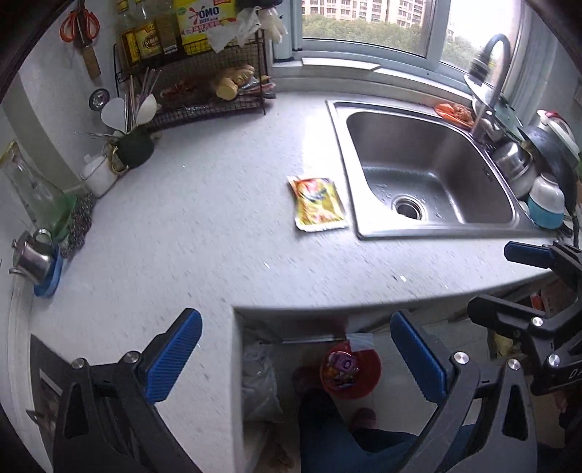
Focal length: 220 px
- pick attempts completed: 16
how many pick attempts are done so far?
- 16 pick attempts
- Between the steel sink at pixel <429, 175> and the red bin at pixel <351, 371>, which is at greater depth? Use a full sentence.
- Of the steel sink at pixel <429, 175> and the red bin at pixel <351, 371>, the camera is farther from the red bin.
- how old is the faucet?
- can't tell from a photo
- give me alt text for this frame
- Wrist-camera view of a kitchen counter with a small packet lying on it and black gripper fingers in the foreground.
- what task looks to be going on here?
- probably handling a small packet in a kitchen
